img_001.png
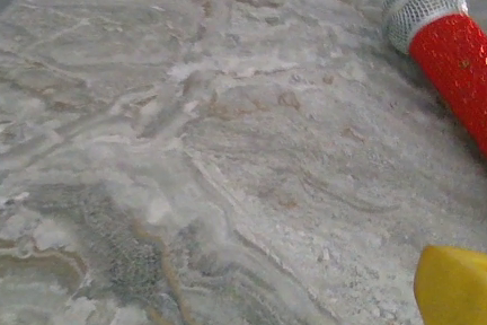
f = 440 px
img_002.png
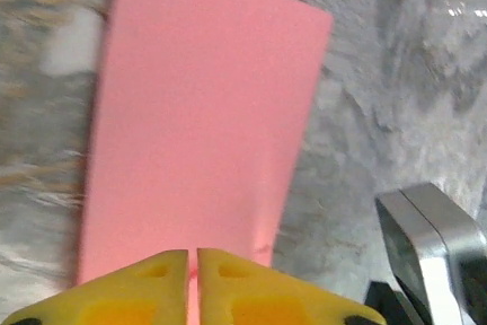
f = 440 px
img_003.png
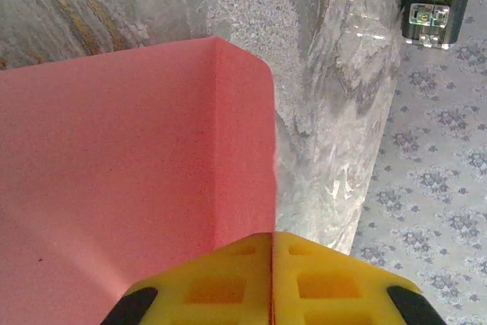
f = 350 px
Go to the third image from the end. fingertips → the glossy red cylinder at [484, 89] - 212 millimetres
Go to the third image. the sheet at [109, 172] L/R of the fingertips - left
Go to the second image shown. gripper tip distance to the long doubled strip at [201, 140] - 61 millimetres
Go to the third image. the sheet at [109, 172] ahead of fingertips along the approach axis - 14 millimetres
